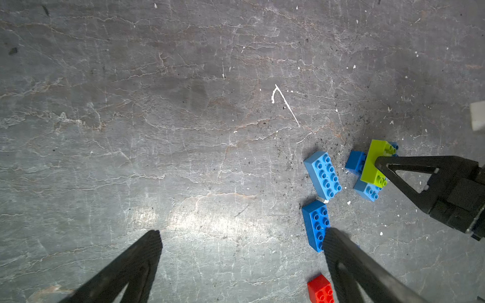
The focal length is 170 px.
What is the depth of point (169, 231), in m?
0.21
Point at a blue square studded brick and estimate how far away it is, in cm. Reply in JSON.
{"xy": [366, 190], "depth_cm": 28.5}
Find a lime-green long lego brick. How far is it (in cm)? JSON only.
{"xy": [381, 148], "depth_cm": 25.0}
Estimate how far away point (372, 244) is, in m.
0.32
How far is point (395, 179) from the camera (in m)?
0.22
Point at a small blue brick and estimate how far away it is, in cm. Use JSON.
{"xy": [320, 169], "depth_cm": 24.9}
